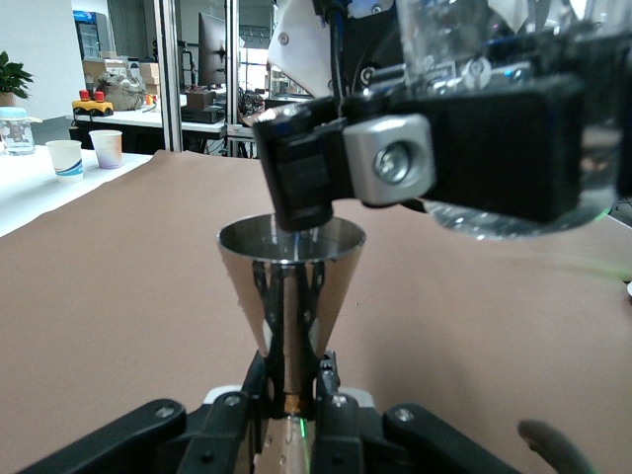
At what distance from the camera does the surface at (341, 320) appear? 0.462 m
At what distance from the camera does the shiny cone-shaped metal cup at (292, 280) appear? 0.104 m
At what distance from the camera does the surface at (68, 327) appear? 0.408 m
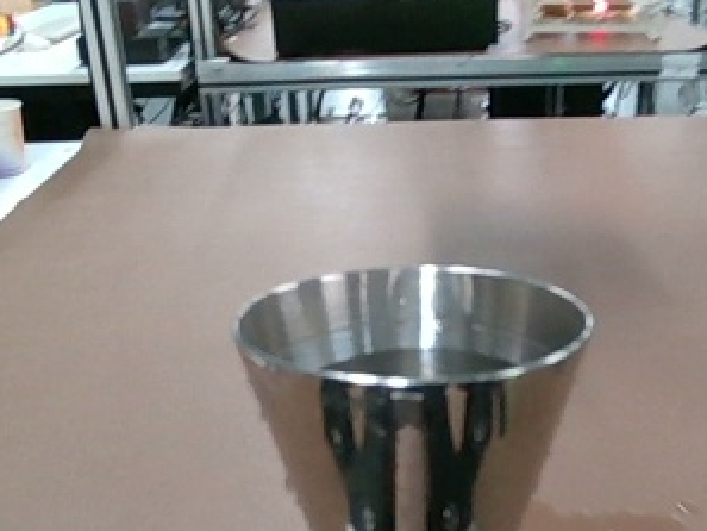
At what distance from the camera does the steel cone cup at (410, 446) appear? 0.101 m
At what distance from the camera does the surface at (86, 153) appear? 1.337 m
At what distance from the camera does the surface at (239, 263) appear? 0.920 m
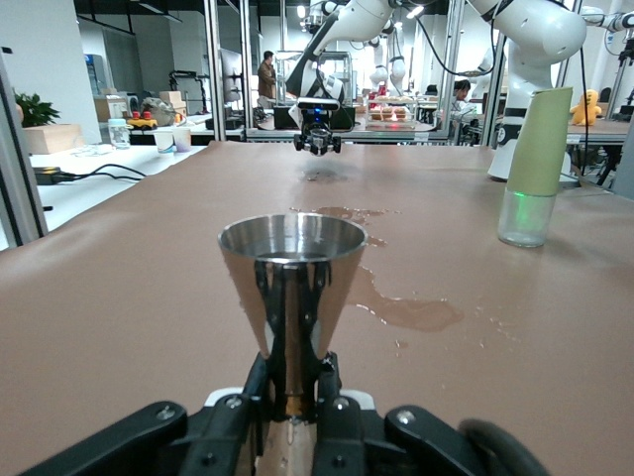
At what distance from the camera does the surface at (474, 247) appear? 0.606 m
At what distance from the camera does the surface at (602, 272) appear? 0.526 m
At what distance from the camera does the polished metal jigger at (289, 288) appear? 0.103 m
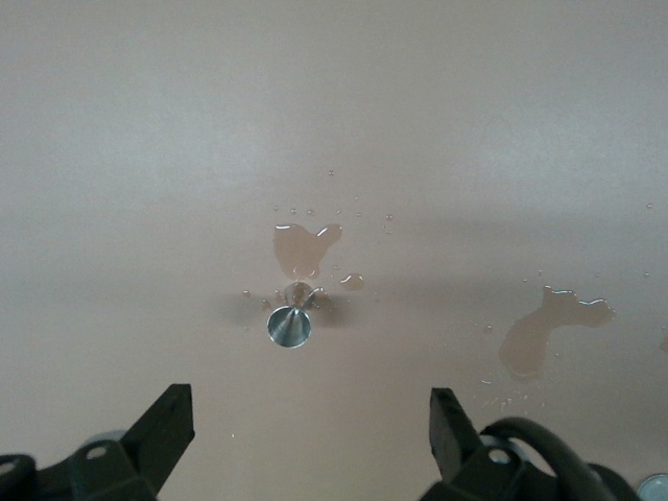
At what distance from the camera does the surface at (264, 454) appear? 0.598 m
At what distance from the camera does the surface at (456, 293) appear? 0.554 m
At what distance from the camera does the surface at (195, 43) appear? 0.498 m
